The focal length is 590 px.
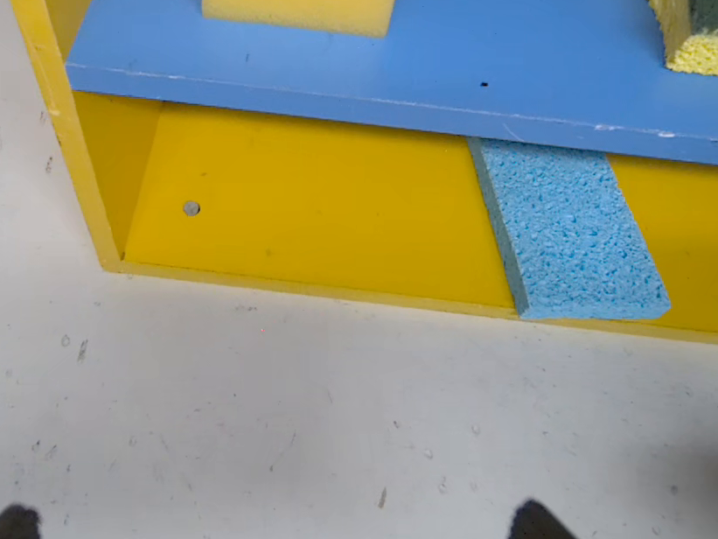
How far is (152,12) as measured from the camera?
20.7 cm

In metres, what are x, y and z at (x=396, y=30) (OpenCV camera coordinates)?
(0.014, -0.087, 0.223)

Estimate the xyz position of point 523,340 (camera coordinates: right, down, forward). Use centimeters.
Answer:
(8.4, 3.3, 33.7)

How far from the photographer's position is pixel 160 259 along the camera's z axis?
30.6 centimetres

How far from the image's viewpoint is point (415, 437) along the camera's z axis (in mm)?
302

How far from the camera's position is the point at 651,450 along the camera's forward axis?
32.2cm

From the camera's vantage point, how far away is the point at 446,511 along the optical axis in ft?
0.951

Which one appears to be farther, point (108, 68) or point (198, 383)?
point (198, 383)

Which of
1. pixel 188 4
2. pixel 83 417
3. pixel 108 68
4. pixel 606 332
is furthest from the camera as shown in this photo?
pixel 606 332

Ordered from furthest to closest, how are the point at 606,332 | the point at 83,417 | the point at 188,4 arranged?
1. the point at 606,332
2. the point at 83,417
3. the point at 188,4

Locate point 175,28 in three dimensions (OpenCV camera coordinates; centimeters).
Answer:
(-6.9, -8.5, 20.6)

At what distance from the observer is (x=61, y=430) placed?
10.62 inches

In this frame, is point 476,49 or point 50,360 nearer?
point 476,49

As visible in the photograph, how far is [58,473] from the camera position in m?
0.262

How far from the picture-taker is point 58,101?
0.202 metres

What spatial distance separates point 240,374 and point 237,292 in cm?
4.2

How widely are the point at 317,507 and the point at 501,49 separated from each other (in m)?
0.199

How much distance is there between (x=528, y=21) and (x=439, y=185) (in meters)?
0.133

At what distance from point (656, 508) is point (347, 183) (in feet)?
0.684

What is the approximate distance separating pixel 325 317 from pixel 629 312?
0.154 meters

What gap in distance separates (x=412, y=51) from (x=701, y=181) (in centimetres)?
26.0

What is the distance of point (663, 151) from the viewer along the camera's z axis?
225 millimetres

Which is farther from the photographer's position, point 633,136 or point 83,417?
point 83,417
